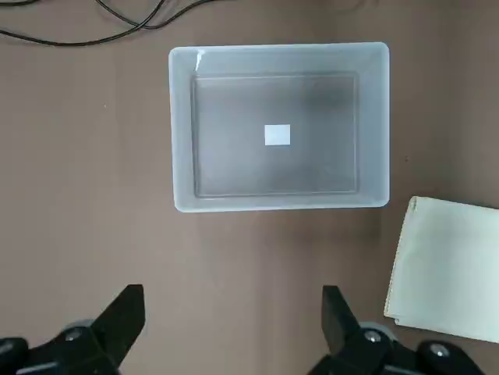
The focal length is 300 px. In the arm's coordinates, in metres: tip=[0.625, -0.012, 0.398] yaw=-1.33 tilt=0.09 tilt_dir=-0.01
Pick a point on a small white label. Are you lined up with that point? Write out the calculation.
Small white label: pixel (277, 136)
Where the gripper would land: (245, 210)
Gap right in the picture ≈ 0.059 m
Gap up in the picture ≈ 0.134 m
Picture right, in the arm's axes = (cos(yaw), sin(yaw)) = (cos(-1.33), sin(-1.33)) = (0.238, -0.971)
Picture up, in the arm's axes = (-sin(yaw), cos(yaw)) = (0.971, 0.238)
Move = gap right × picture right + gap up × picture up = 0.059 × (0.238, -0.971) + 0.134 × (0.971, 0.238) = (0.144, -0.025) m
New position = tip + move = (0.625, -0.012) + (0.144, -0.025) = (0.769, -0.037) m
Length of the move = √(0.144² + (-0.025)²) = 0.146 m
Lined up (within 0.02 m)? 0.146 ≥ 0.02, so no
